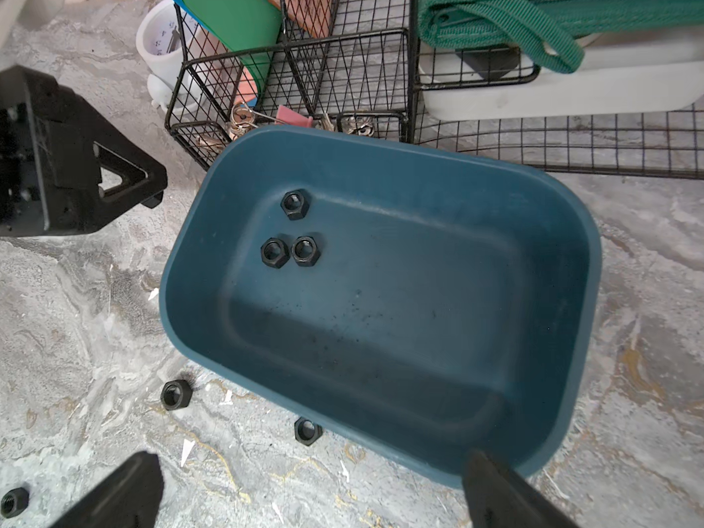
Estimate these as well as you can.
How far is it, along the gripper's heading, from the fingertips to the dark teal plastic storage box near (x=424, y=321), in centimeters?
14.3
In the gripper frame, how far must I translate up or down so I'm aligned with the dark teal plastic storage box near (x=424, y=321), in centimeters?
down: 4.6
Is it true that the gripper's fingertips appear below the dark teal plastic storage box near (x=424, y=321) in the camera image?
yes
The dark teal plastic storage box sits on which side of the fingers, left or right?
right
